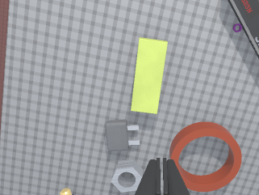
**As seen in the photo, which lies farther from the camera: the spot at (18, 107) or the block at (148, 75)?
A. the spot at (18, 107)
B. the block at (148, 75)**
A. the spot at (18, 107)

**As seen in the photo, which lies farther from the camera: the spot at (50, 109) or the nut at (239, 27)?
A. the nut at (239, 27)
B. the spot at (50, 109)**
B. the spot at (50, 109)

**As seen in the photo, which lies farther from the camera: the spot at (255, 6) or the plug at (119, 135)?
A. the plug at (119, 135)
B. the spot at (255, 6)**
A. the plug at (119, 135)

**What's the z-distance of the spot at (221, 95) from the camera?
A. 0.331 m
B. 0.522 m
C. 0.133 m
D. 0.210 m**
A. 0.331 m

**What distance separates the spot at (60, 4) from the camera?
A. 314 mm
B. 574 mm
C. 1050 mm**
A. 314 mm

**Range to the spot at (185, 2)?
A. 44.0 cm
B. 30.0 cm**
B. 30.0 cm

